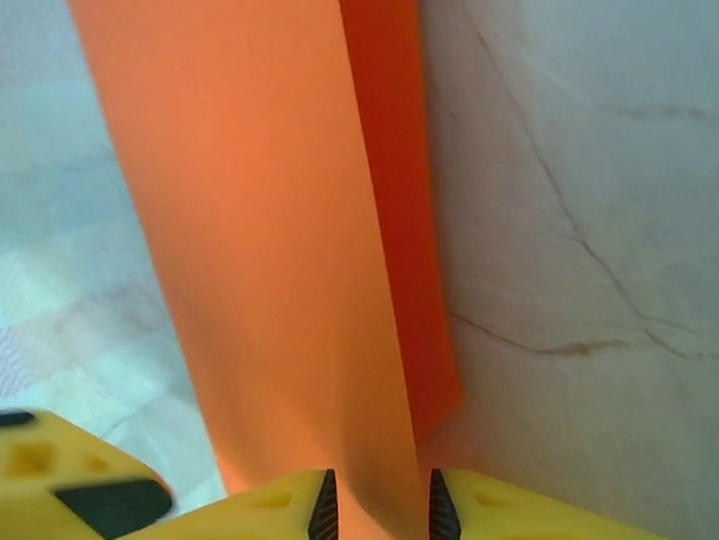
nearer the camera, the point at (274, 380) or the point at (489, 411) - the point at (489, 411)
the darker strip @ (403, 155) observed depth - 7.7 cm
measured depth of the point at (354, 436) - 10.0 cm
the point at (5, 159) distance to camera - 21.2 cm
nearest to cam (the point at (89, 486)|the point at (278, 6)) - the point at (278, 6)
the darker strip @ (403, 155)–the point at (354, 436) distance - 5.1 cm
